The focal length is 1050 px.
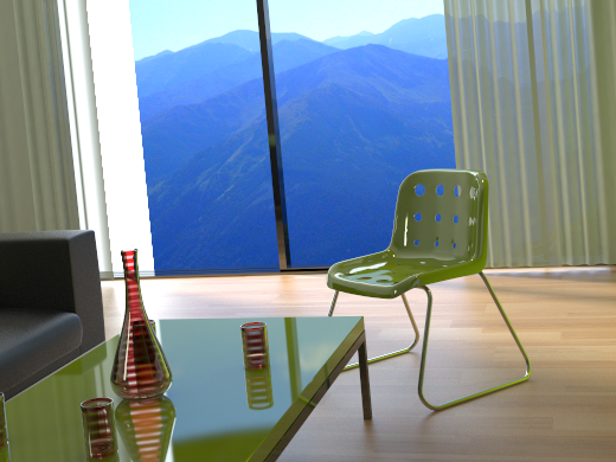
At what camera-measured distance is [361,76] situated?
12204 millimetres

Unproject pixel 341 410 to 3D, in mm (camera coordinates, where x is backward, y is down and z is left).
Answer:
(-3713, 618, -113)

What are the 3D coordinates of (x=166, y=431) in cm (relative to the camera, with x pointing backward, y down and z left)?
(-253, 48, 34)

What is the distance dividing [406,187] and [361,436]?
1123mm

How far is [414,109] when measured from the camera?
39.9 ft

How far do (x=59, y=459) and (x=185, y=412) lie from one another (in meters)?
0.38

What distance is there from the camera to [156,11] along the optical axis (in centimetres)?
1199

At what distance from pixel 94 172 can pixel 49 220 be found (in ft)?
1.45

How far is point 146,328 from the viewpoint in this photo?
109 inches

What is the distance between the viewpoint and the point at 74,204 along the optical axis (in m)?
6.42

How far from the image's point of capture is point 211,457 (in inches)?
92.1

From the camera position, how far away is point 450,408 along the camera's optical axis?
3.66m

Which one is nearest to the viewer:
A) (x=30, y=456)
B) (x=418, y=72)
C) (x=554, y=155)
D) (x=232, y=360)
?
(x=30, y=456)

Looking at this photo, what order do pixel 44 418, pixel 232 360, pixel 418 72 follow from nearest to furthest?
pixel 44 418, pixel 232 360, pixel 418 72

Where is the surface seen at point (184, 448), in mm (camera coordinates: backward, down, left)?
(-2413, 492, 282)

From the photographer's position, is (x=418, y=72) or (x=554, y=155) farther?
(x=418, y=72)

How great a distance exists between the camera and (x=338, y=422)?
3.59 meters

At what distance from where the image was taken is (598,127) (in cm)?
562

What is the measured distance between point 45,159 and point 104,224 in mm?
562

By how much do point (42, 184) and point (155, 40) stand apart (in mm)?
5909

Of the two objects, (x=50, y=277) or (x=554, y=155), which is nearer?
(x=50, y=277)

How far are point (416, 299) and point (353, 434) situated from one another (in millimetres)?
1971

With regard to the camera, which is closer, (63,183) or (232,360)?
(232,360)
